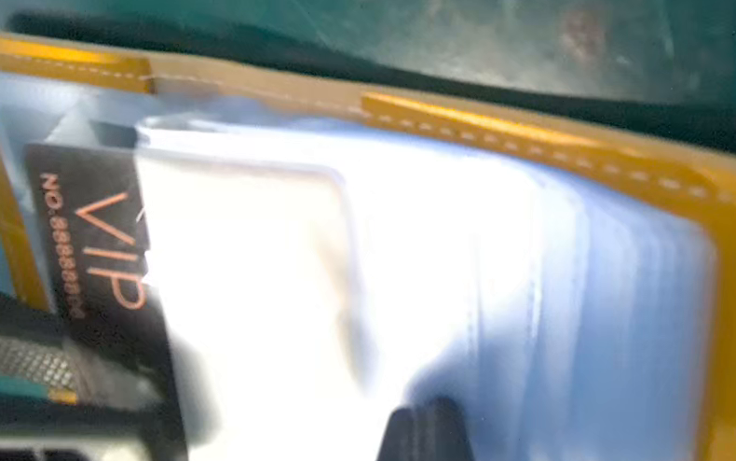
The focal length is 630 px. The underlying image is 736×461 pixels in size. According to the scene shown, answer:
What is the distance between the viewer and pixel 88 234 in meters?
0.119

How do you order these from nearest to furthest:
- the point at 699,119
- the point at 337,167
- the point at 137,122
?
the point at 699,119
the point at 337,167
the point at 137,122

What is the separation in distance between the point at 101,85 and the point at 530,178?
0.079 metres

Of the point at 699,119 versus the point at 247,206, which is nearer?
the point at 699,119

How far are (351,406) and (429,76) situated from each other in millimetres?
51

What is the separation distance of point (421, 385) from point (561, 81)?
0.046 meters

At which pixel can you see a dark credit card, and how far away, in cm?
[90,230], 11.9 cm

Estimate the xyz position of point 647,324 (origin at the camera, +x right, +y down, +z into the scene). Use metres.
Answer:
(0.032, 0.009, 0.073)

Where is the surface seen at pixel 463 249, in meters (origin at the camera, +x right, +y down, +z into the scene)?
(0.013, 0.002, 0.083)

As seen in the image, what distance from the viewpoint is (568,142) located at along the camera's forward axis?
71 mm

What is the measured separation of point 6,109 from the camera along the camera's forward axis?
5.07 inches

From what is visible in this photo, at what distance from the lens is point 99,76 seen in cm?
11.2

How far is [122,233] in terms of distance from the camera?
0.376ft

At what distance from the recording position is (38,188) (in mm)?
122

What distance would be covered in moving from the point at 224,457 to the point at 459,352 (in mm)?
57

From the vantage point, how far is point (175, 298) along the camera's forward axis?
11.5 cm

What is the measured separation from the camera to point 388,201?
86mm
